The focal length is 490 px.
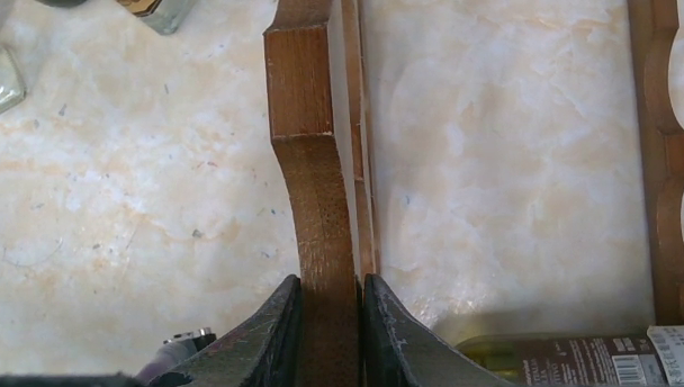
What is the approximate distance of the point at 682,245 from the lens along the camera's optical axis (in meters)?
0.32

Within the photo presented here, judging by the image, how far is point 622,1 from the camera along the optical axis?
36.2 cm

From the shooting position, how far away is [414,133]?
0.37 metres

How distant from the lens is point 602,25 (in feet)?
1.19

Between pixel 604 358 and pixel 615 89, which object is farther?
pixel 615 89

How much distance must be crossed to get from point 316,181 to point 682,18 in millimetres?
369

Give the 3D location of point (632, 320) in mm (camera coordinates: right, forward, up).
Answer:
(211, 344, -92)

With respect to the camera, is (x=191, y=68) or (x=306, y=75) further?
(x=191, y=68)

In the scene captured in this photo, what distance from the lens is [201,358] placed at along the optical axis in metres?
0.08

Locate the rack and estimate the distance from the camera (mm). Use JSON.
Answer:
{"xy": [304, 90], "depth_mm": 113}

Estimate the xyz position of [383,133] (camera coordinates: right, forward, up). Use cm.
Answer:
(3.1, 37.4, 4.6)

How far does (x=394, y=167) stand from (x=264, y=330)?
28.4 cm

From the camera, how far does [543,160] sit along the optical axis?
0.36 m

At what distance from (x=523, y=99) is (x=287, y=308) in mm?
310

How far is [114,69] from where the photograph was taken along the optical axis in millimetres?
403

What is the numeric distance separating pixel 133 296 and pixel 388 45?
283mm

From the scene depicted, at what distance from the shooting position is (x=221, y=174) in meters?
0.39

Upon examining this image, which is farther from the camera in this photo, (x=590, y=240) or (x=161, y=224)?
(x=161, y=224)
